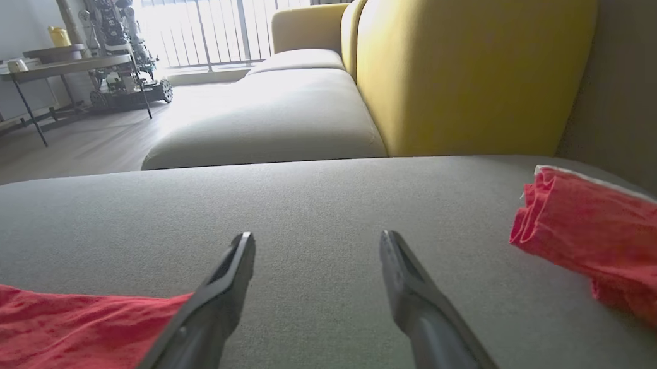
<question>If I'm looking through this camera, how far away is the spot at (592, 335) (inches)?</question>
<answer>8.0 inches</answer>
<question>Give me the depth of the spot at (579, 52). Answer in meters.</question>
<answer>0.548 meters</answer>
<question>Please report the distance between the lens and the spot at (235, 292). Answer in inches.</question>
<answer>3.3 inches</answer>
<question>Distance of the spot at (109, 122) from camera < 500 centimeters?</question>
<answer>yep</answer>
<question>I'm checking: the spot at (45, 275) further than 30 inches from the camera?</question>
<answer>nope</answer>
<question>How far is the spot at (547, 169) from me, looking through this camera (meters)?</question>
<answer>0.311 meters</answer>
